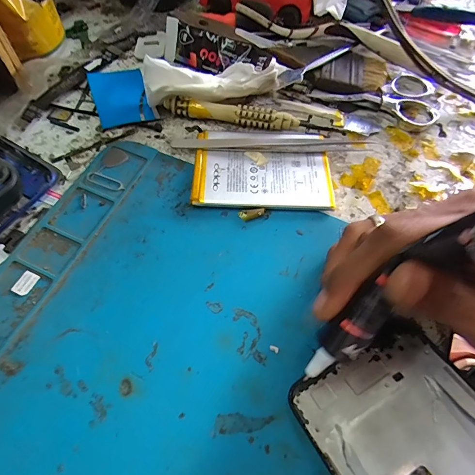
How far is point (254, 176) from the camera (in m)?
0.218
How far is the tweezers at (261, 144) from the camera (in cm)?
22.9
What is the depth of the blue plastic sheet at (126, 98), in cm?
25.1
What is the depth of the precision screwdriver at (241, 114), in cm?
23.9
